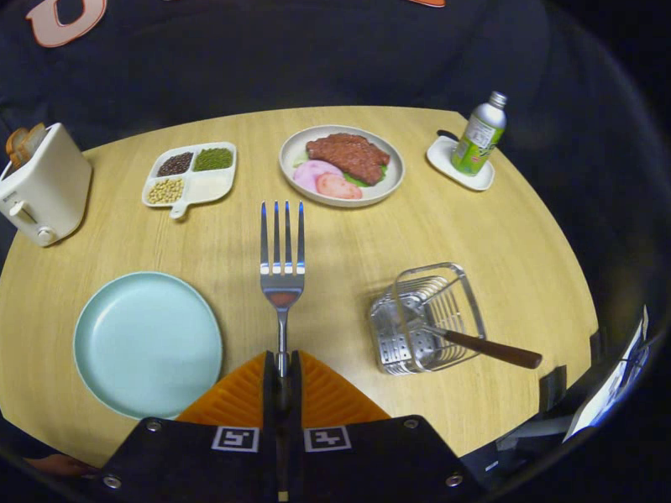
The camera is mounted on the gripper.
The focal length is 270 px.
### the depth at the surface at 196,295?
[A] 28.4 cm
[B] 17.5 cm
[A] 28.4 cm

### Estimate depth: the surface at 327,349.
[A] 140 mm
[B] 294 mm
[B] 294 mm

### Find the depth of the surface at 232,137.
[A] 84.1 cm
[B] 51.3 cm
[B] 51.3 cm

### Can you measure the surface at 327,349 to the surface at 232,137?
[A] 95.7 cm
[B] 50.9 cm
[B] 50.9 cm

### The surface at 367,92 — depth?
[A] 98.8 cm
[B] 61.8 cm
[B] 61.8 cm

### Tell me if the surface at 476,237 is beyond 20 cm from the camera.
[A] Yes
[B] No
[A] Yes

